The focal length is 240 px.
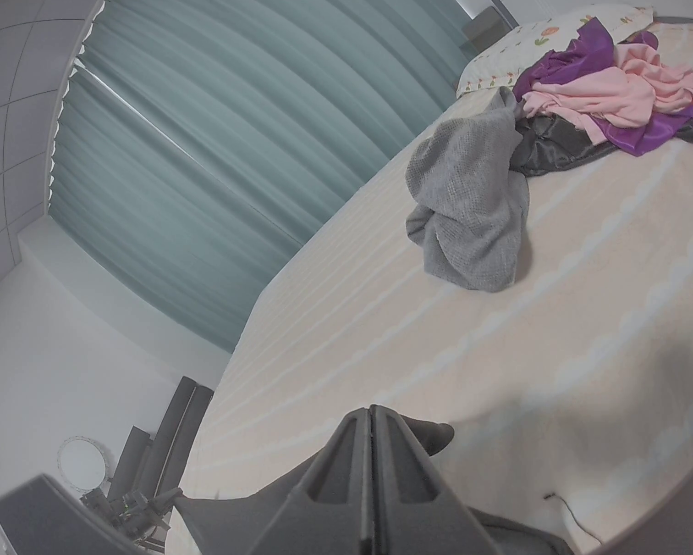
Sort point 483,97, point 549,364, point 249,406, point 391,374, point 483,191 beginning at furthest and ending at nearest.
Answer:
point 483,97
point 249,406
point 391,374
point 483,191
point 549,364

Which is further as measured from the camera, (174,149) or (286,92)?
(174,149)

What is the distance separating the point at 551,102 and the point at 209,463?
3.453 ft

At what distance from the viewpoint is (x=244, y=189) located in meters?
1.484

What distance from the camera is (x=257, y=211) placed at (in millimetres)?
1571

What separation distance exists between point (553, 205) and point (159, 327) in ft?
9.093

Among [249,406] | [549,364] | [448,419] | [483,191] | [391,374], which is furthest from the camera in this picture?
[249,406]

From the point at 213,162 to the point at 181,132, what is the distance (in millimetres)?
326

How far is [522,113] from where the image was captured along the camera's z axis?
237 mm

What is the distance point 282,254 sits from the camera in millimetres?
1742

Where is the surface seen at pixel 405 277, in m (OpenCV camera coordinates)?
(0.088, 0.000, 0.346)

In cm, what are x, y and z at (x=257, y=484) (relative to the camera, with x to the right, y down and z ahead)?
(-15.7, 34.4, 30.6)

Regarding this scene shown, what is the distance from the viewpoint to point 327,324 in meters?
0.463

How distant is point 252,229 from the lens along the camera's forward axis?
1.647 m

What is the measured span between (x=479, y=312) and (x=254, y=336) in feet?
3.119

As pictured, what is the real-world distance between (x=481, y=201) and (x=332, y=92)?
137.0cm

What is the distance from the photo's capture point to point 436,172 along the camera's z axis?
23.7 cm

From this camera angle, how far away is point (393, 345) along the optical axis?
0.909 feet

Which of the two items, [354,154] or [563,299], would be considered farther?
[354,154]

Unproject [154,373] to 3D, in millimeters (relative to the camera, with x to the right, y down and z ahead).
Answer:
(-1787, 852, 1759)

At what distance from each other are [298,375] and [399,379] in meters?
0.258

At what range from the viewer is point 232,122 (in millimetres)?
1244

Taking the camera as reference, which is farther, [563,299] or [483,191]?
[483,191]
